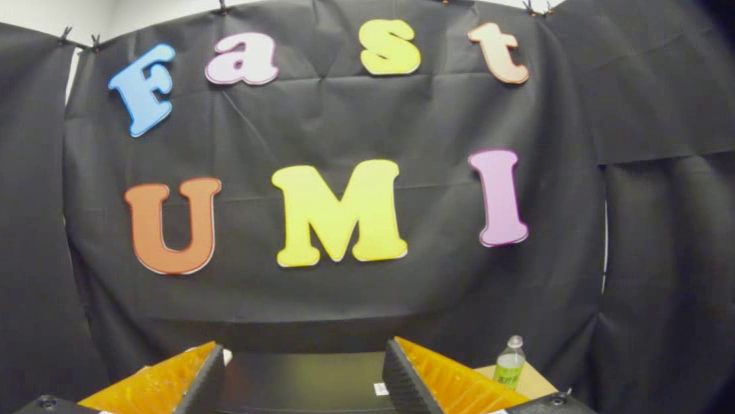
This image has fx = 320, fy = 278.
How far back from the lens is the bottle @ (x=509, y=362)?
Estimated at 21.0 inches.
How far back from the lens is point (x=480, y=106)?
Estimated at 36.5 inches.
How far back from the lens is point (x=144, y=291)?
Estimated at 29.0 inches.
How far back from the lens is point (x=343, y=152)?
Estimated at 34.6 inches.
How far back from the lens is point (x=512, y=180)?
Estimated at 35.8 inches.
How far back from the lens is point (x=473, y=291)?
Estimated at 34.8 inches.
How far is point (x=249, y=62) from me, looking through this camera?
Estimated at 33.9 inches.
